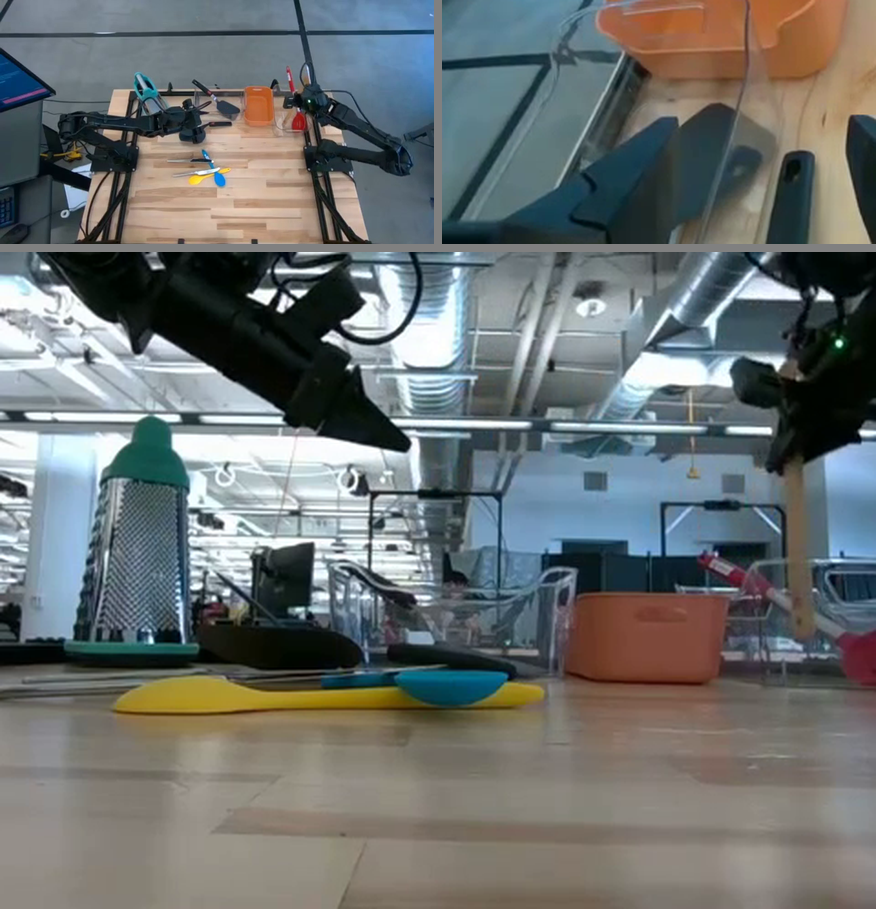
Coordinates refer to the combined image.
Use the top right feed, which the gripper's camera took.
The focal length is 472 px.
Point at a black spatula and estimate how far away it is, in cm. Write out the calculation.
Pixel: (780, 233)
Opposite edges: (768, 230), (807, 233)
Apparent size = sqrt((807 - 768)**2 + (233 - 230)**2) = 39 px
Real size ~ 2.3 cm
Depth = focal length * real size / apparent size = 472 * 2.3 / 39 = 27.8 cm
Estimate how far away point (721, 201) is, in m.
0.33
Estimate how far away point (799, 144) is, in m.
0.34
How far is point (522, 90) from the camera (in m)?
2.09
